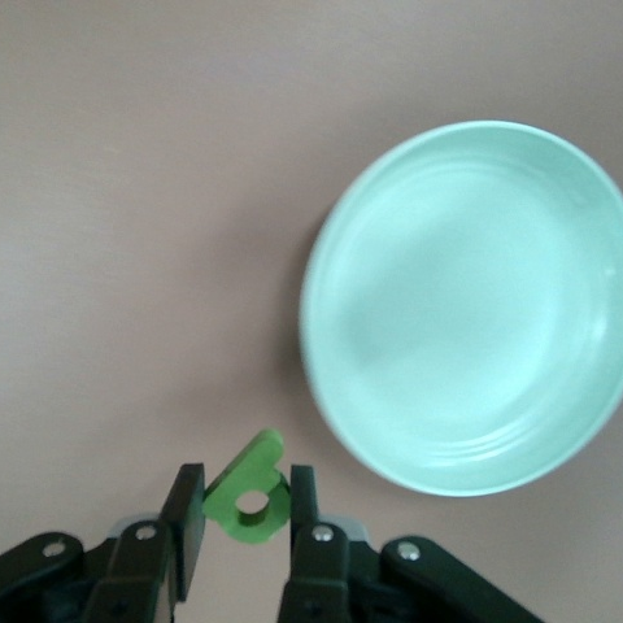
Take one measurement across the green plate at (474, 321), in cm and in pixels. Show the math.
Physical size ≈ 19.9 cm
Edge pixels: (475, 122), (475, 493)
Size in pixels = 493 - 122 = 371 px
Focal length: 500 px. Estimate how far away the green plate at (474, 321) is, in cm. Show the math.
Depth = focal length · physical size / size in pixels = 500 · 19.9 / 371 = 26.8 cm
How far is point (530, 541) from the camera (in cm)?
31.7
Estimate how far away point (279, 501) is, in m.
0.161
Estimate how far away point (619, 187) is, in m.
0.295
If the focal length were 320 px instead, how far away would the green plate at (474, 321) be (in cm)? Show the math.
Depth = focal length · physical size / size in pixels = 320 · 19.9 / 371 = 17.2 cm
